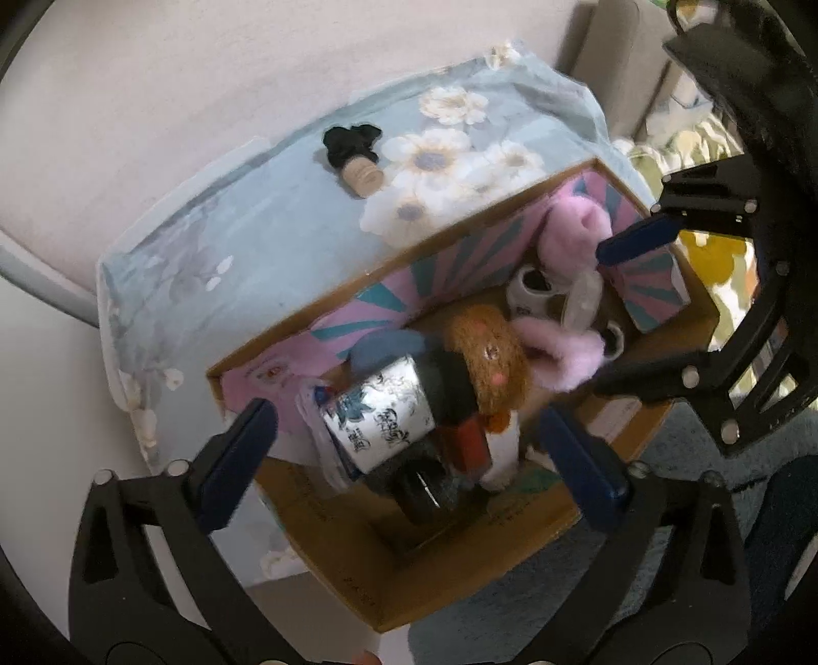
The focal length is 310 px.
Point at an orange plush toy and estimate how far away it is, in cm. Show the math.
Location: (478, 333)
Opposite edges: (466, 309), (514, 409)
Apparent size = √((514 − 466)² + (409 − 309)²) = 111 px
Actual size ≈ 7.5 cm
Depth = focal length × actual size / apparent size = 310 × 7.5 / 111 = 20.9 cm
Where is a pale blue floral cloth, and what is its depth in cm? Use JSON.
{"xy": [240, 248], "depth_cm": 29.4}
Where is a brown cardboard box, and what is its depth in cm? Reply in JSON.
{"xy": [350, 536], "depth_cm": 17.6}
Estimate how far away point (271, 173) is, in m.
0.323
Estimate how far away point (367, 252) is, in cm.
29.1
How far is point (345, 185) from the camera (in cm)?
31.7
